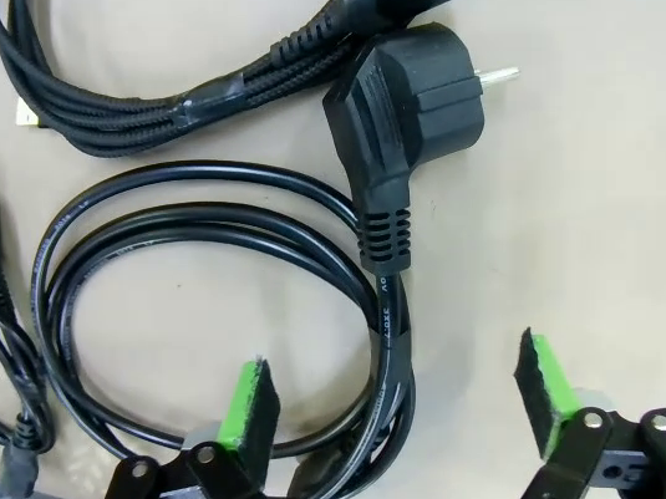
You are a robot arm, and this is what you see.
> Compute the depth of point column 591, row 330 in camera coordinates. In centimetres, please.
16.3
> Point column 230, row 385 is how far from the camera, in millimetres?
183
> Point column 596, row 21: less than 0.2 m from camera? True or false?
true
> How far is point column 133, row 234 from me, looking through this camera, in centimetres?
15.6
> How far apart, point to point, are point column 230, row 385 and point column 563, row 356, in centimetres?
14.1
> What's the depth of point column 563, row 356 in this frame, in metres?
0.168
